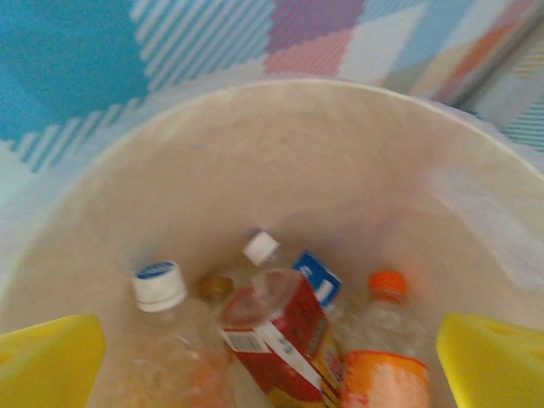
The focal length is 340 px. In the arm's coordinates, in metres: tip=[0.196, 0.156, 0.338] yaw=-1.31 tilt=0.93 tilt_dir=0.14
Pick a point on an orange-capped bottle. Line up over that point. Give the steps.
Orange-capped bottle: at (387, 340)
Spot straight below the gripper: (232, 355)
Error right in the image ≈ 0.113 m
Error up in the image ≈ 0.010 m
Image right, in the arm's axes = (cos(yaw), sin(yaw)) = (cos(-1.31), sin(-1.31)) = (0.258, -0.966)
Image up, in the arm's axes = (-sin(yaw), cos(yaw)) = (0.966, 0.258)
Move = error right · image right + error up · image up = 0.113 · (0.258, -0.966) + 0.010 · (0.966, 0.258) = (0.039, -0.107) m
Goal = tip + move = (0.196, 0.156) + (0.039, -0.107) = (0.235, 0.049) m
Length of the move = √(0.039² + (-0.107)²) = 0.114 m
Lined up to begin with (within 0.02 m)? 0.114 ≥ 0.02, so no
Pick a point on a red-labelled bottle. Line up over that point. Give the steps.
Red-labelled bottle: at (276, 327)
Spot straight below the gripper: (232, 355)
Error right in the image ≈ 0.026 m
Error up in the image ≈ 0.016 m
Image right, in the arm's axes = (cos(yaw), sin(yaw)) = (cos(-1.31), sin(-1.31)) = (0.258, -0.966)
Image up, in the arm's axes = (-sin(yaw), cos(yaw)) = (0.966, 0.258)
Move = error right · image right + error up · image up = 0.026 · (0.258, -0.966) + 0.016 · (0.966, 0.258) = (0.022, -0.021) m
Goal = tip + move = (0.196, 0.156) + (0.022, -0.021) = (0.218, 0.135) m
Length of the move = √(0.022² + (-0.021)²) = 0.030 m
Lined up to begin with (within 0.02 m)? 0.030 ≥ 0.02, so no
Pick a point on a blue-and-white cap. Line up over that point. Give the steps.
Blue-and-white cap: at (159, 285)
Spot straight below the gripper: (232, 355)
Error right in the image ≈ -0.050 m
Error up in the image ≈ 0.038 m
Image right, in the arm's axes = (cos(yaw), sin(yaw)) = (cos(-1.31), sin(-1.31)) = (0.258, -0.966)
Image up, in the arm's axes = (-sin(yaw), cos(yaw)) = (0.966, 0.258)
Move = error right · image right + error up · image up = -0.050 · (0.258, -0.966) + 0.038 · (0.966, 0.258) = (0.024, 0.058) m
Goal = tip + move = (0.196, 0.156) + (0.024, 0.058) = (0.220, 0.214) m
Length of the move = √(0.024² + 0.058²) = 0.063 m
Lined up to begin with (within 0.02 m)? 0.063 ≥ 0.02, so no
